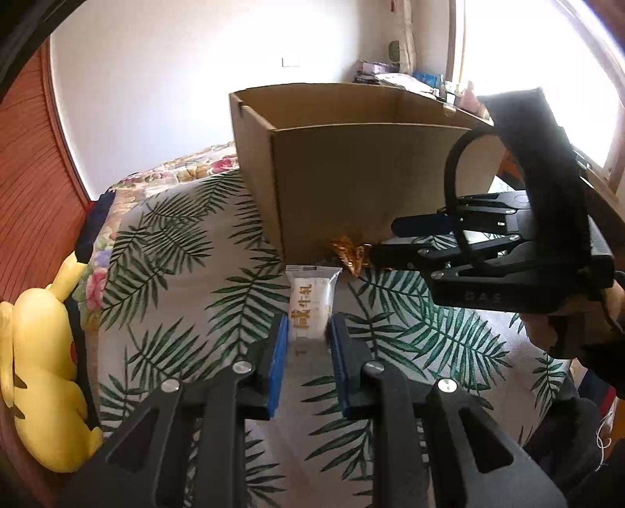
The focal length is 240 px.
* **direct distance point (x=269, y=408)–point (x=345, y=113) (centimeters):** 40.4
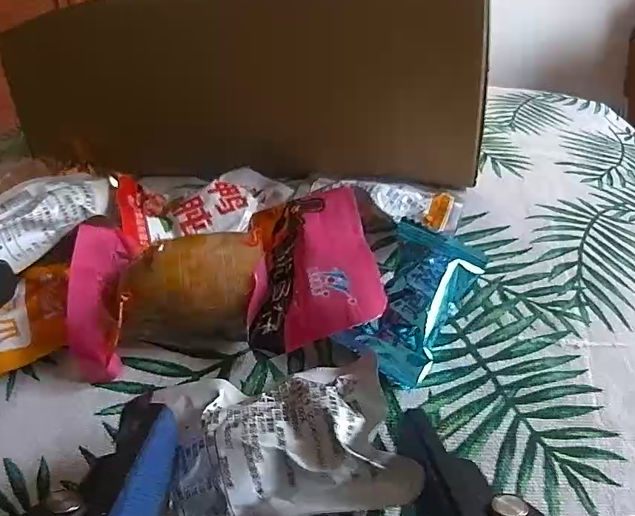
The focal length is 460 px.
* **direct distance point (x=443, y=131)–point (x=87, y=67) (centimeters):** 20.8
